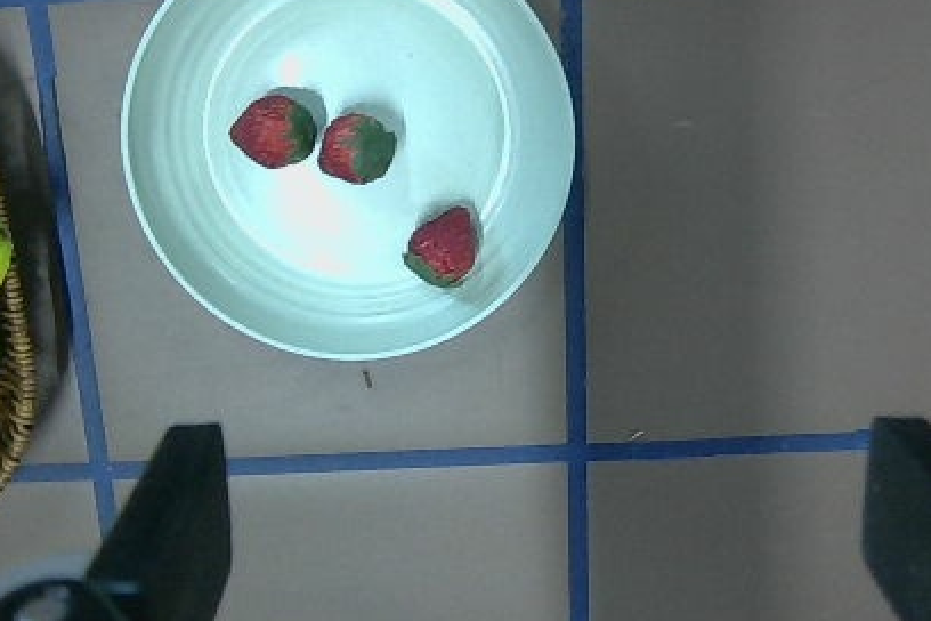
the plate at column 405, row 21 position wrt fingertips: 4.6 cm left, 4.5 cm up, 32.4 cm forward
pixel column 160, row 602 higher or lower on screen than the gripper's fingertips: lower
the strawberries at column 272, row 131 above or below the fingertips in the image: above
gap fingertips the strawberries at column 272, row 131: 31.5 cm
